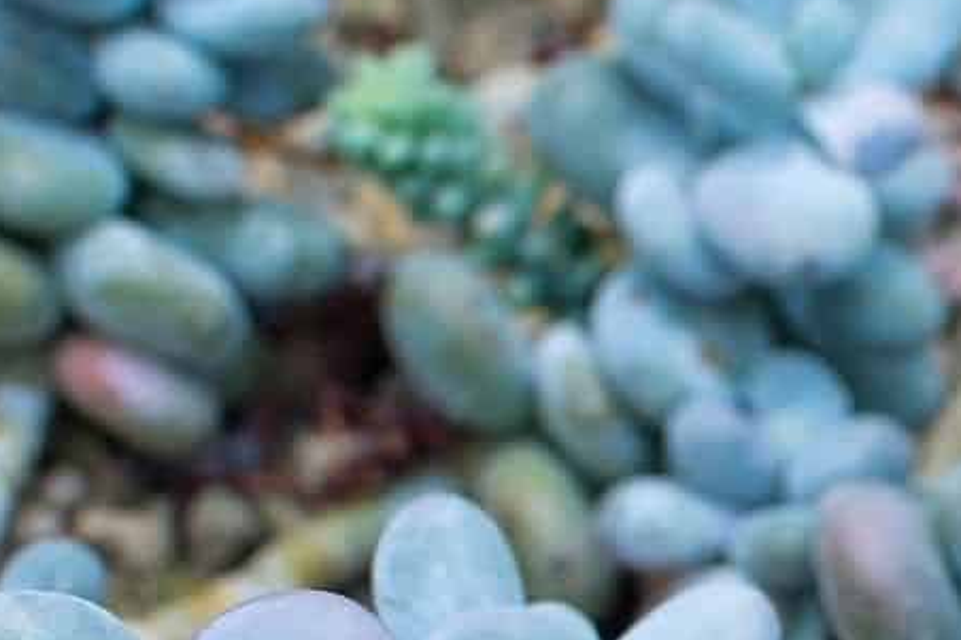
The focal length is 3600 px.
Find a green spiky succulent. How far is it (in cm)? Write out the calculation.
Location: (466, 179)
Edges: (347, 73), (592, 290)
Apparent size = sqrt((592 - 347)**2 + (290 - 73)**2) = 327 px
True size ~ 5.1 cm
Depth = focal length * true size / apparent size = 3600 * 5.1 / 327 = 56.1 cm
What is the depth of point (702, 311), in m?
0.544
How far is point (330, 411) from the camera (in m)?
0.571
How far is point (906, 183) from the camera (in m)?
0.531
